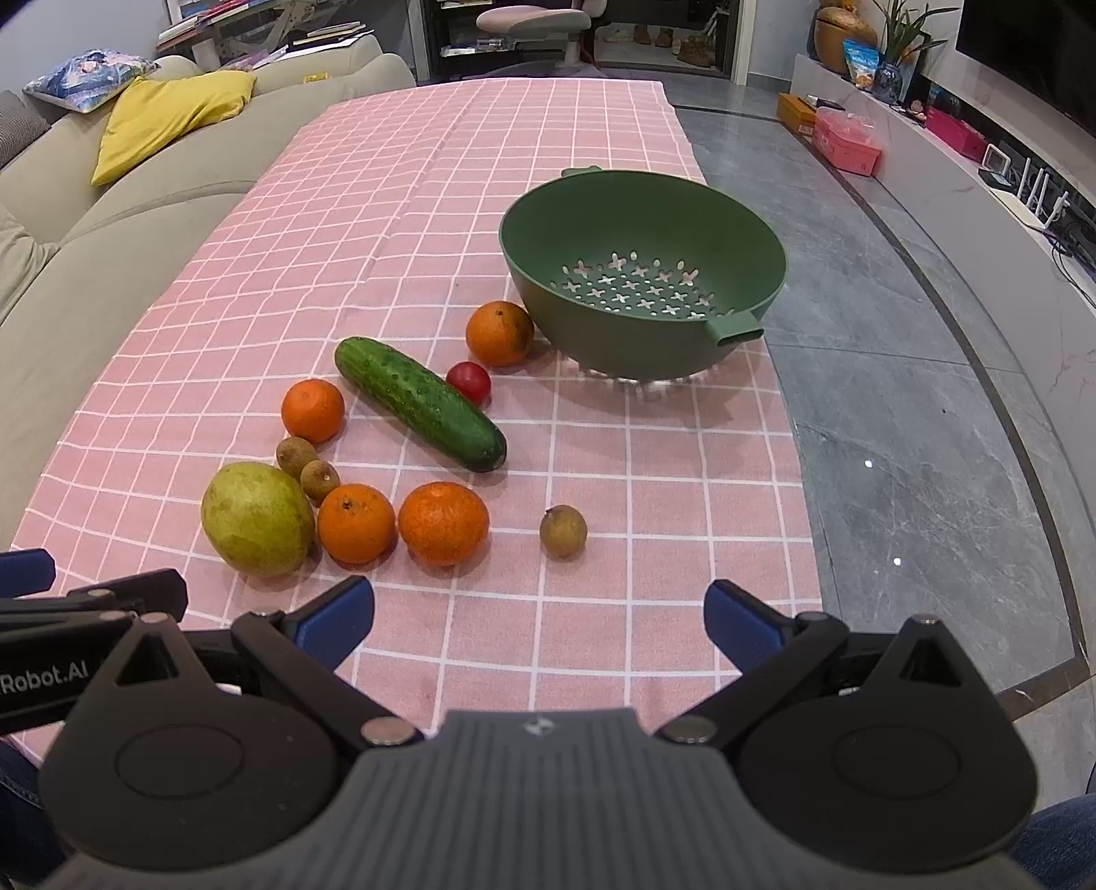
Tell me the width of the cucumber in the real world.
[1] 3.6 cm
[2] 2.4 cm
[1]
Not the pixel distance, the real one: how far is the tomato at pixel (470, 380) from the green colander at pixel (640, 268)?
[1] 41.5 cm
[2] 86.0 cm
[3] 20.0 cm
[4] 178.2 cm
[3]
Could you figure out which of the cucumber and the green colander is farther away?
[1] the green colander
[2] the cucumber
[1]
